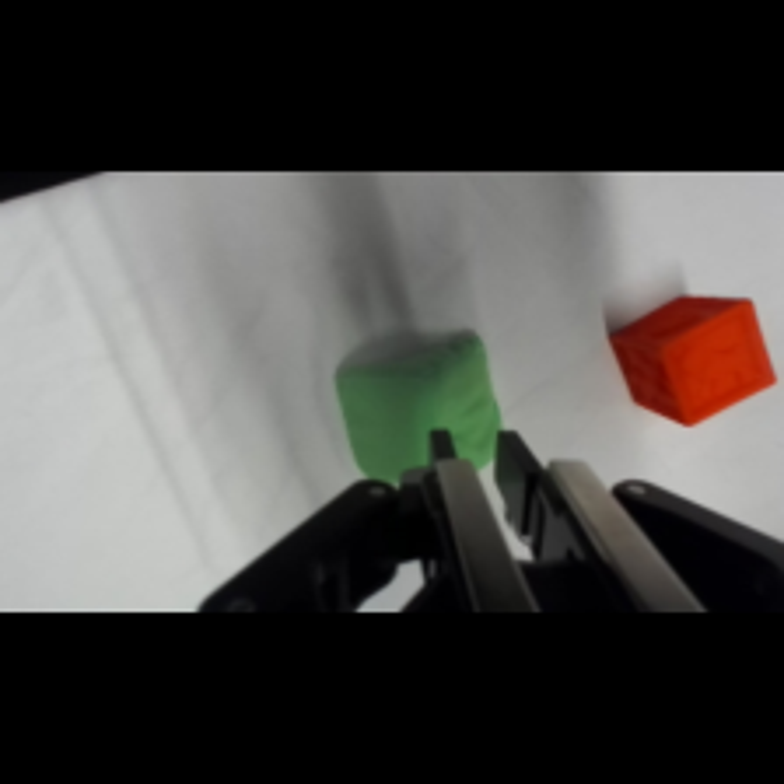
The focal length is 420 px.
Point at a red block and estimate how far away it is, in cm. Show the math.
Pixel: (691, 362)
Edges: (669, 304), (721, 408)
Apparent span = √((721 - 669)² + (408 - 304)²) = 116 px
True span ≈ 7.1 cm
Depth = focal length · true span / apparent span = 420 · 7.1 / 116 = 25.7 cm
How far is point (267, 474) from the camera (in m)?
0.293
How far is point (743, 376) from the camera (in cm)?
24.7
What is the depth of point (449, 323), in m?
0.276
